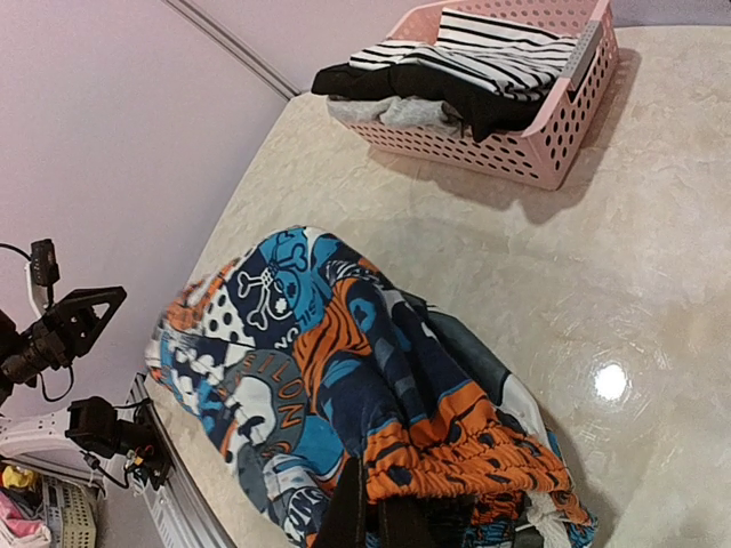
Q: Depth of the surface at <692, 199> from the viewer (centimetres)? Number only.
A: 21.7
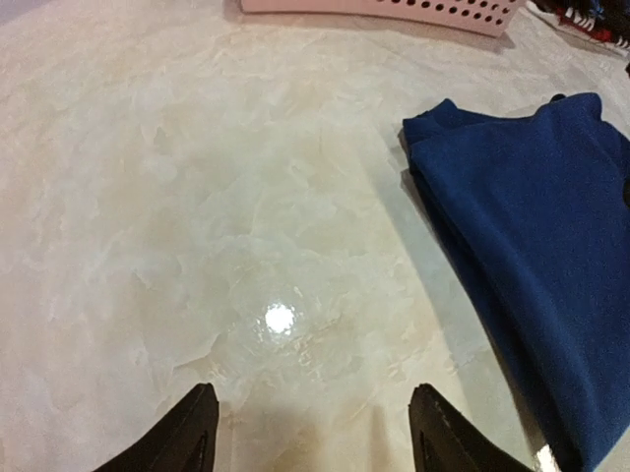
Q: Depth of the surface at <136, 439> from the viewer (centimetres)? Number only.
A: 11.4
